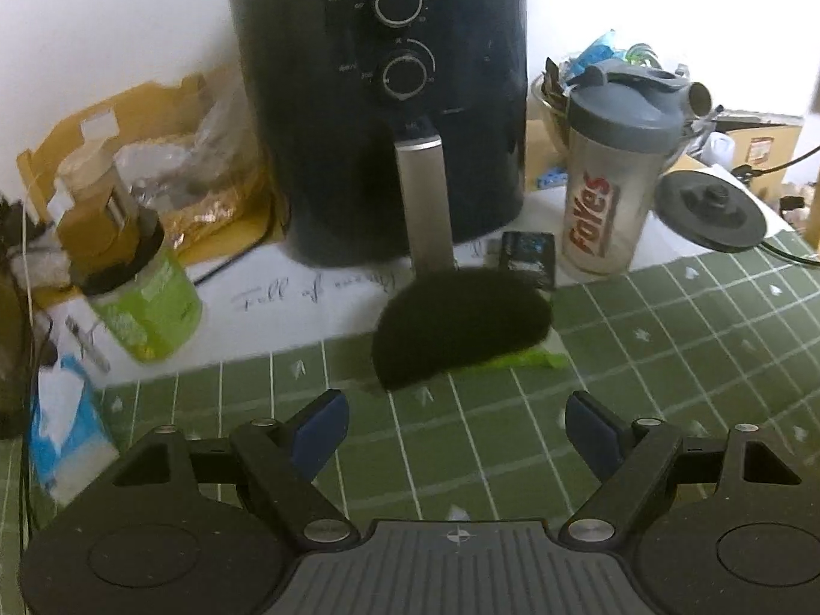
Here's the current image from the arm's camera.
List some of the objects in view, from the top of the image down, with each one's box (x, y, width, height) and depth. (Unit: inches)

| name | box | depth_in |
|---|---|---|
| blue white plastic packet | [561, 29, 66, 54] | 14.6 |
| clear shaker bottle | [562, 65, 149, 209] | 10.5 |
| clear plastic bag | [114, 71, 154, 179] | 18.2 |
| metal bowl | [530, 74, 39, 84] | 17.6 |
| black round lid | [654, 171, 113, 82] | 17.5 |
| green labeled jar | [72, 210, 130, 152] | 11.6 |
| small black box | [499, 231, 57, 61] | 15.0 |
| dark brown oval object | [372, 268, 180, 122] | 11.6 |
| green packet | [470, 328, 101, 41] | 13.0 |

